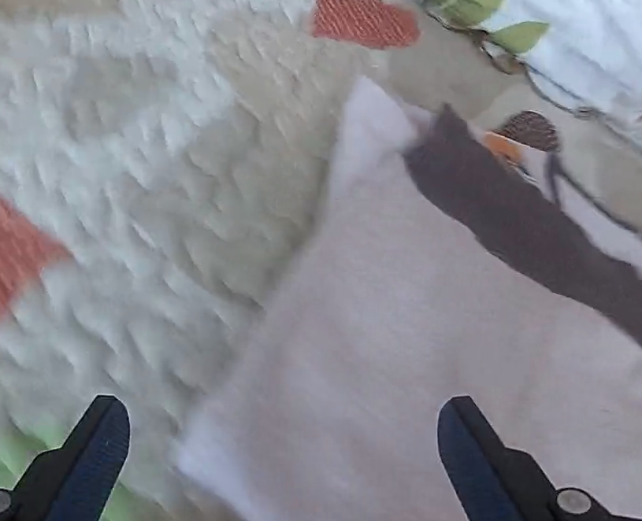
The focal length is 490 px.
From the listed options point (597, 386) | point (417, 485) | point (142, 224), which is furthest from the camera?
point (597, 386)

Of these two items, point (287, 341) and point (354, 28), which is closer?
point (287, 341)

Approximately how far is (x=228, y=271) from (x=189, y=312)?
2.7 centimetres

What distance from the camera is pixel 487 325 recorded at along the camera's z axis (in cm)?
21.8

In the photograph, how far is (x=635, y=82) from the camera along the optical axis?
344 mm

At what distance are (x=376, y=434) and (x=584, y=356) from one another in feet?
0.423

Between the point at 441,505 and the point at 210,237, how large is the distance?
0.152 meters

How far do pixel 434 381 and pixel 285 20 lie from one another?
24.2 centimetres

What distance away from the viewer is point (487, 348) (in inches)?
8.34

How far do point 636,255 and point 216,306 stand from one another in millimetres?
300

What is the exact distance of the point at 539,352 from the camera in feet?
0.718

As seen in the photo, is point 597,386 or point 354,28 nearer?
point 597,386

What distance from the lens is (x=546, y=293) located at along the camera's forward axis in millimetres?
237

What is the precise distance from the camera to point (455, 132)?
273 mm

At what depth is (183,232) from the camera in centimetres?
20.5

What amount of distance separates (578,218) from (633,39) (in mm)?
181

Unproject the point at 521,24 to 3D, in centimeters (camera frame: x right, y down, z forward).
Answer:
(16.8, -19.3, 34.0)

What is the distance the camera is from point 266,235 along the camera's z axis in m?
0.223

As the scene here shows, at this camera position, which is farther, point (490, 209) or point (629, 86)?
point (629, 86)

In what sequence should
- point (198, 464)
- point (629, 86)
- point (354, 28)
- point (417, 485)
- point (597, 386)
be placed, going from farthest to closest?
point (629, 86) → point (354, 28) → point (597, 386) → point (417, 485) → point (198, 464)

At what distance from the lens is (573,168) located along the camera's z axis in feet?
1.091

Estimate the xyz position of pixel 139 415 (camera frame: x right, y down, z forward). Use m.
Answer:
(-0.066, 0.057, 0.162)

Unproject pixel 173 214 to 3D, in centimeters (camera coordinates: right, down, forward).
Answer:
(-6.5, -2.1, 20.6)
